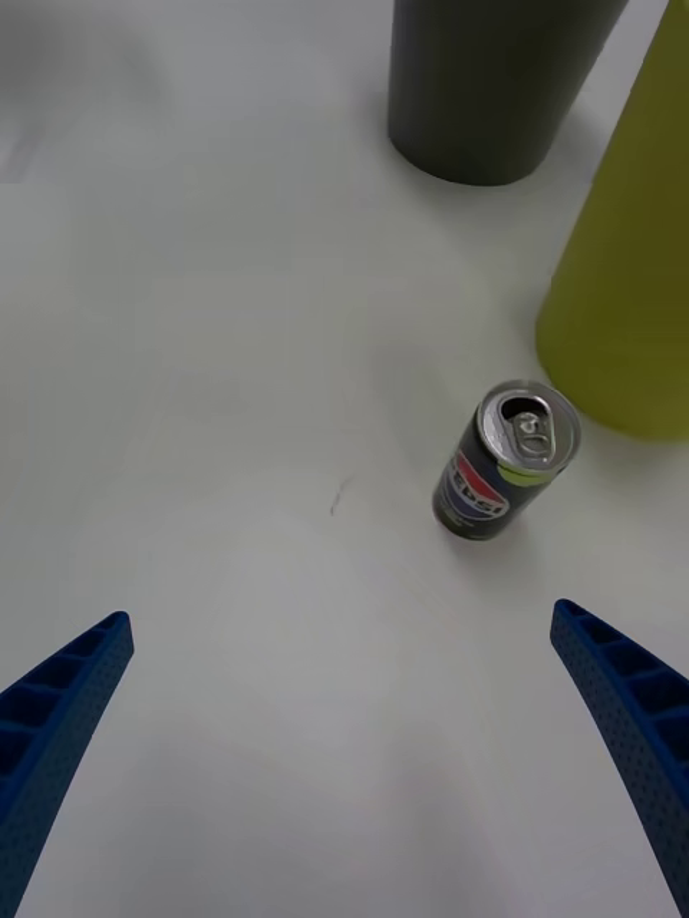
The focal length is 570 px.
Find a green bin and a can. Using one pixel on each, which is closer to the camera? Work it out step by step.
Green bin: pixel (632, 289), depth ≈ 31.1 cm
Can: pixel (505, 459), depth ≈ 26.5 cm
Comparison: 26.5 < 31.1
Answer: can
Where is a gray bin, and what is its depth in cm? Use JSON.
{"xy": [497, 86], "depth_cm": 42.5}
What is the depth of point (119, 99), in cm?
50.7
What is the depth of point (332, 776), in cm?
28.0
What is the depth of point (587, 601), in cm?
33.9
